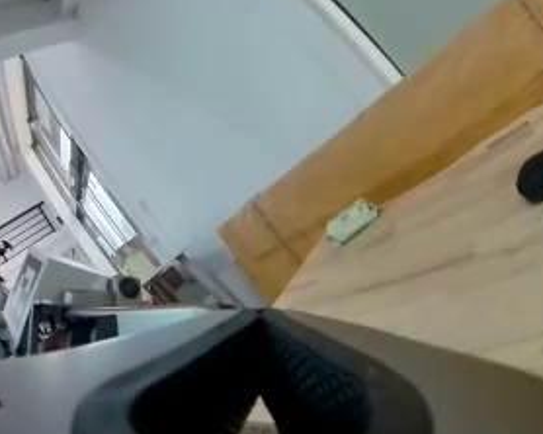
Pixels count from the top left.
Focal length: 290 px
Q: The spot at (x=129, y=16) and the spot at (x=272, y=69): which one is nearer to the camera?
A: The spot at (x=272, y=69)
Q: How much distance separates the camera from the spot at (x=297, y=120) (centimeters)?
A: 102.1 cm
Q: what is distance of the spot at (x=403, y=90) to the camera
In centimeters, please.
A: 72.0 cm
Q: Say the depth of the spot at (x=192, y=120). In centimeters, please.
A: 134.5 cm
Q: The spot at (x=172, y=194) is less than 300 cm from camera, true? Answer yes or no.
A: Yes
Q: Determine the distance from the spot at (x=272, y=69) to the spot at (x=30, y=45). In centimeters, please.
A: 171.3 cm
